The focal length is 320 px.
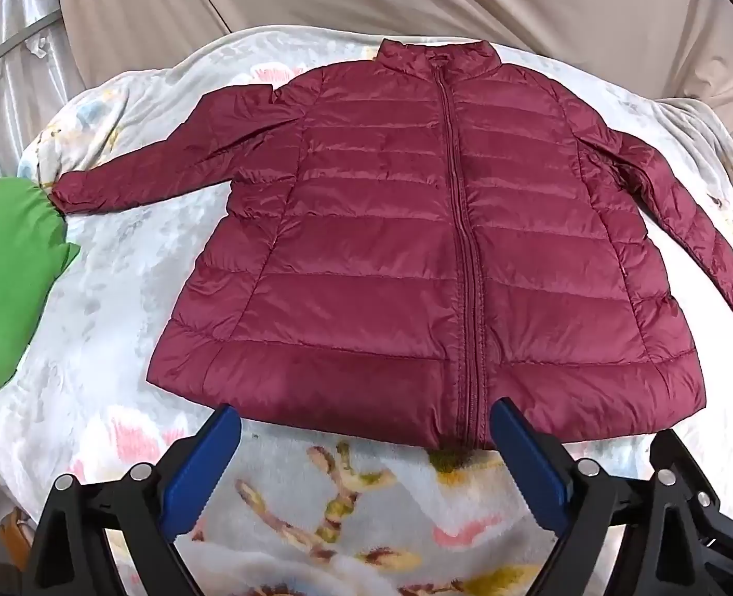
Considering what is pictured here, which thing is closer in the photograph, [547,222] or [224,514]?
[224,514]

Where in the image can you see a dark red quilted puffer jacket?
[415, 244]

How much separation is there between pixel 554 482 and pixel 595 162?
1.327 ft

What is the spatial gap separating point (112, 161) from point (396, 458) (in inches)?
23.38

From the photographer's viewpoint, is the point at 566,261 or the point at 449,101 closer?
the point at 566,261

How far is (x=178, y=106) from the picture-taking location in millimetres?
439

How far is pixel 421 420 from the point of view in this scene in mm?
173

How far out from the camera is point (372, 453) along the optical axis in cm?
19.1

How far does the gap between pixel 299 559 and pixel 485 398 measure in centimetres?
16.1

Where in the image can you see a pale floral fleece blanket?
(342, 518)

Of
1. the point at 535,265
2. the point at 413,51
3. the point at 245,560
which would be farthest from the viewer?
the point at 413,51

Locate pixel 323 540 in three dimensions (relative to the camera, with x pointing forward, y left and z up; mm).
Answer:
(160, 28, -155)

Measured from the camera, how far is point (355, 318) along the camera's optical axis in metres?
0.212

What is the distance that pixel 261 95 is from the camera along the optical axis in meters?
0.357

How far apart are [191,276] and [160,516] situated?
0.228m

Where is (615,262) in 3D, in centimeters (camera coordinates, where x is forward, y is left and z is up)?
(22.7, -23.0, 3.6)

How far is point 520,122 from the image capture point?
1.061 ft

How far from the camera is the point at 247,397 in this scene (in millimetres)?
188

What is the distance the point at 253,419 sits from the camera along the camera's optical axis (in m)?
0.189
